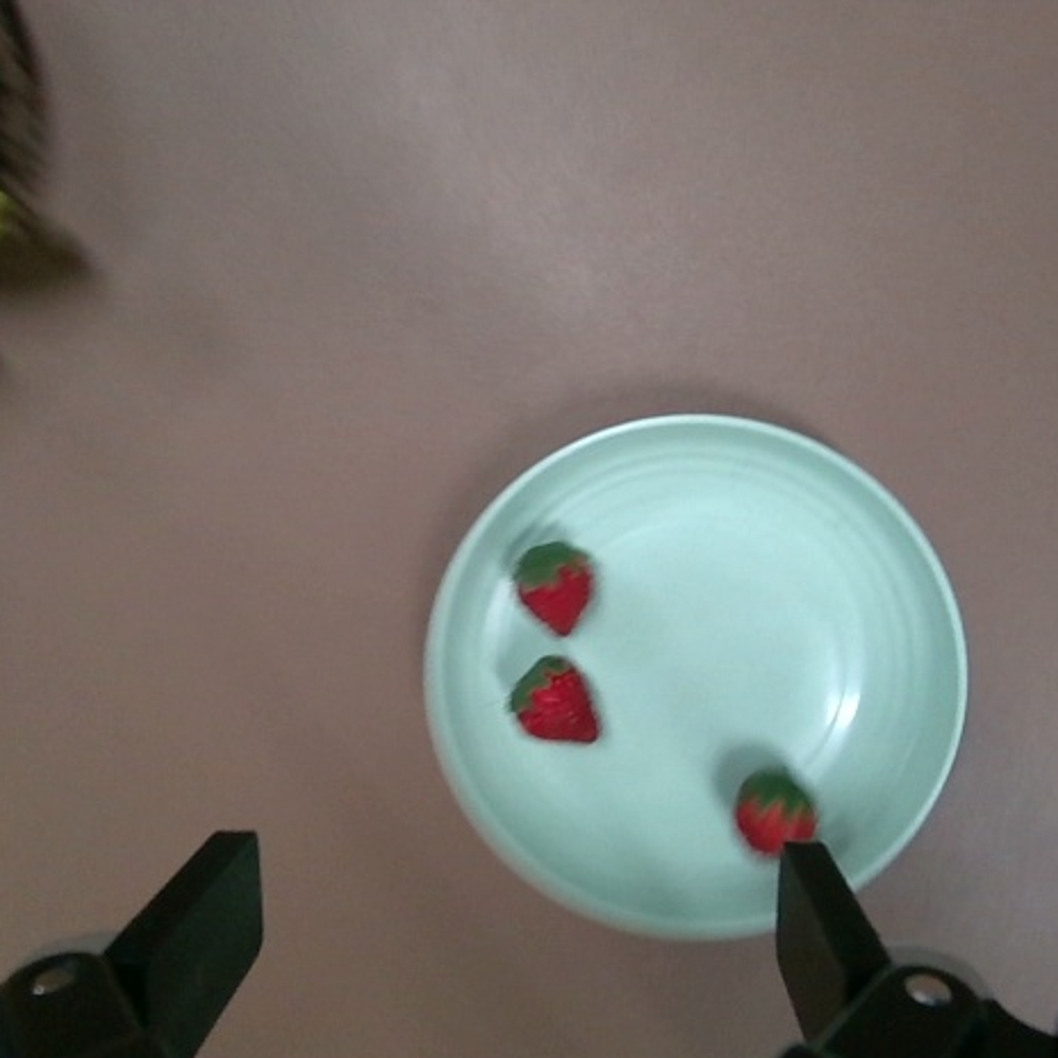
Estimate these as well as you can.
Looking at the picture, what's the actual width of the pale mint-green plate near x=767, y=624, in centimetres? 19.9 cm
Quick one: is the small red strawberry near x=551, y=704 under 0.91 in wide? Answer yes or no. no
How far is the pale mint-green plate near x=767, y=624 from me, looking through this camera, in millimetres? 345 mm
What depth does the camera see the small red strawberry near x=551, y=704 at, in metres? 0.338 m
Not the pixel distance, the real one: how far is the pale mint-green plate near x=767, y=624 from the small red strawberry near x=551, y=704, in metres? 0.090 m
